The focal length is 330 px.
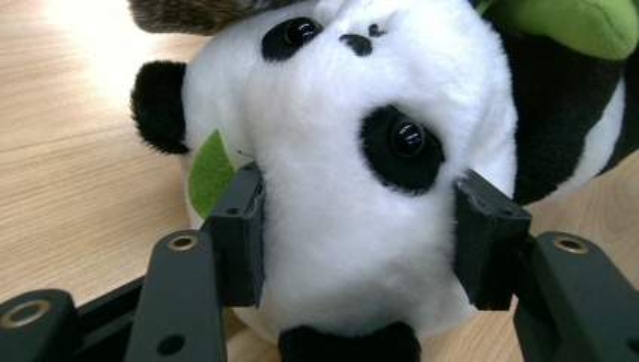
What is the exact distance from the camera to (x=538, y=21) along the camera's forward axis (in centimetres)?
10.3

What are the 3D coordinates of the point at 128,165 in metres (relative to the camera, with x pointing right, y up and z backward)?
(-0.093, 0.008, -0.159)

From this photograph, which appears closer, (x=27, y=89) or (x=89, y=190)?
(x=89, y=190)

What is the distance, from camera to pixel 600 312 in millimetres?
51

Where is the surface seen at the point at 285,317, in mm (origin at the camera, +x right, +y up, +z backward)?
(-10, -41, -98)

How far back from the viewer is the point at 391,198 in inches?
3.62

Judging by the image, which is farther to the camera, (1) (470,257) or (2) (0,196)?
(2) (0,196)

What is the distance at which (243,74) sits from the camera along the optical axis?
10.7 centimetres

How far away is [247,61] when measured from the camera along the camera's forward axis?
0.350 ft

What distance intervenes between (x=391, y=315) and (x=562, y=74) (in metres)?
0.097

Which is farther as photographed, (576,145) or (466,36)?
(576,145)

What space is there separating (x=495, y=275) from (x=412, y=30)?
6.6cm

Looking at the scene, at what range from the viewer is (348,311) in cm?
9.4

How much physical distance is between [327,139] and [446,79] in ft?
0.120

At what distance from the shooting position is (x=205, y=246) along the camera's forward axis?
0.066m

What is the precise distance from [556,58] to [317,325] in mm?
116

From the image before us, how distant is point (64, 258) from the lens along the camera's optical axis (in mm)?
127

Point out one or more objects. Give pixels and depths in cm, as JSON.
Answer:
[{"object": "green leaf", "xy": [211, 169], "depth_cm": 11.4}]
